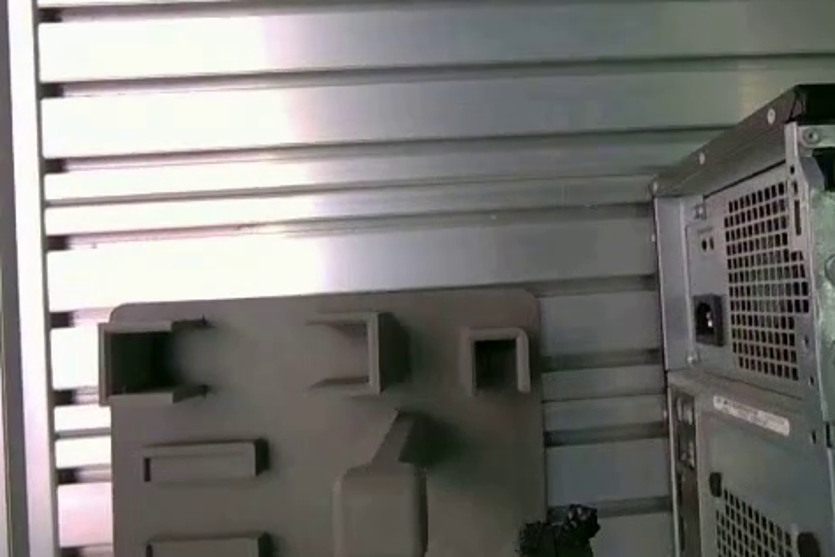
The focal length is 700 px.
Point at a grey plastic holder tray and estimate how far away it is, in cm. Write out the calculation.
Position in the image: (323, 450)
Endpoints: (114, 498), (543, 479)
Size in pixels = √((543 − 114)² + (498 − 479)²) = 429 px
Physical size ≈ 21.6 cm
Distance = focal length × physical size ÷ size in pixels = 700 × 21.6 ÷ 429 = 35.2 cm
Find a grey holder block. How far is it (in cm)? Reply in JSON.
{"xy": [138, 374], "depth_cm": 33.5}
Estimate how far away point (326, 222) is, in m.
0.368
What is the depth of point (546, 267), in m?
0.372
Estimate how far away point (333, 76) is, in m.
0.370
